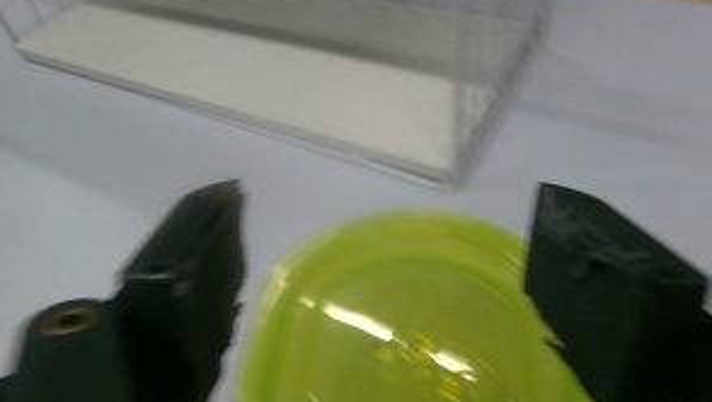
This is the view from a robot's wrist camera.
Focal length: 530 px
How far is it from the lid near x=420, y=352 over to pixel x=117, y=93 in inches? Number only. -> 12.8
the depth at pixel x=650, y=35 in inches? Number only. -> 14.1
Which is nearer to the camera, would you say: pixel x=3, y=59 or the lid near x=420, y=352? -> lid near x=420, y=352
